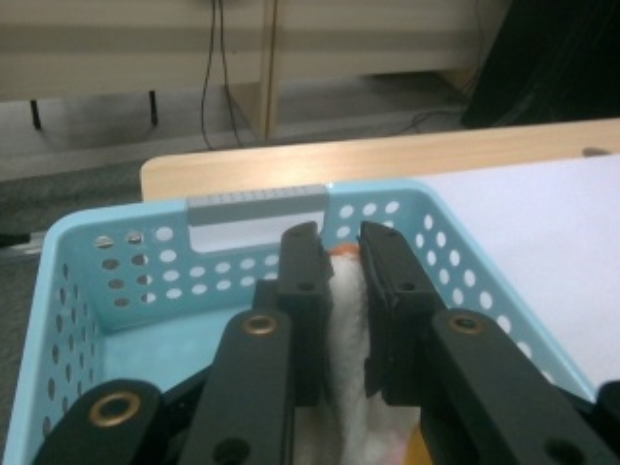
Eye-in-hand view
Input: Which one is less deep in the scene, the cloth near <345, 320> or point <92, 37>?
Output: the cloth near <345, 320>
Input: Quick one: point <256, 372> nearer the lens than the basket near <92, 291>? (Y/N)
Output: Y
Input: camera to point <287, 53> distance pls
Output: 143.0 cm
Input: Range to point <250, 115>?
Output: 164.2 cm
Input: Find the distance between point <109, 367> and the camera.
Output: 23.1 cm
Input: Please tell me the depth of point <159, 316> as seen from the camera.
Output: 25.5 cm
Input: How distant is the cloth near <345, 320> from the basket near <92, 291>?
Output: 18.7 cm
